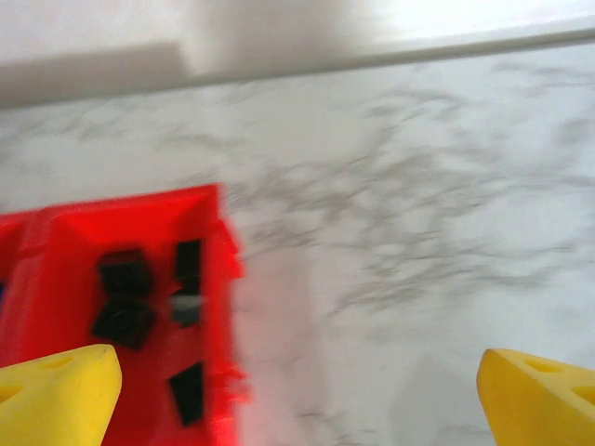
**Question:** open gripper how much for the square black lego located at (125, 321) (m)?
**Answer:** 0.036 m

